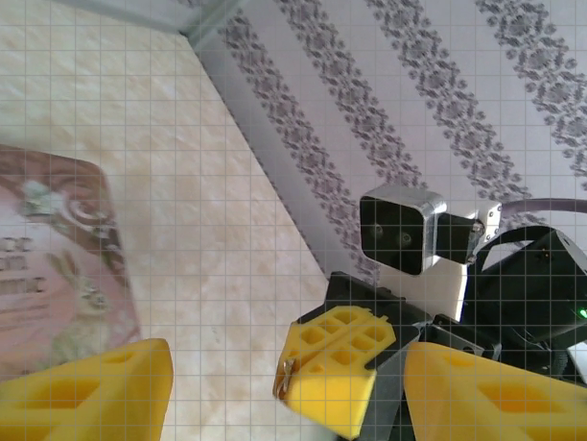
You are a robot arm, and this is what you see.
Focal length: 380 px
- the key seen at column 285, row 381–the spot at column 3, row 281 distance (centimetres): 18.5
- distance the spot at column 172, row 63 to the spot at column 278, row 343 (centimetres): 49.8
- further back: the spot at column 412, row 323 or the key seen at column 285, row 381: spot at column 412, row 323
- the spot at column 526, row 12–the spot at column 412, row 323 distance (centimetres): 60.2
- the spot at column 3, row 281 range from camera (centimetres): 22.2
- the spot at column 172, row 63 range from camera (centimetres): 64.9
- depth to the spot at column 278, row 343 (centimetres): 53.4
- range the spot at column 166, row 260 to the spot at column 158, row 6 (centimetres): 49.4
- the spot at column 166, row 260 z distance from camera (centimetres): 44.0
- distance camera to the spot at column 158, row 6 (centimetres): 66.5
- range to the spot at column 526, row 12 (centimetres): 57.3
